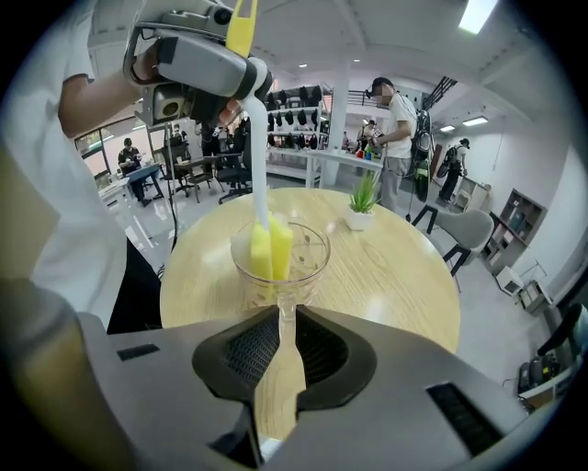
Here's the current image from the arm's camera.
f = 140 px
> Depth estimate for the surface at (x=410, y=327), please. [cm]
13
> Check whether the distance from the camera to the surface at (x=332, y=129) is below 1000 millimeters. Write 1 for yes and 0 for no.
0
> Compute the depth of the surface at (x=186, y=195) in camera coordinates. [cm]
218
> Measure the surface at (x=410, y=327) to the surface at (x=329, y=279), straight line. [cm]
13
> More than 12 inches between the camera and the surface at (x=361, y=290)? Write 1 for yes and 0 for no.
0
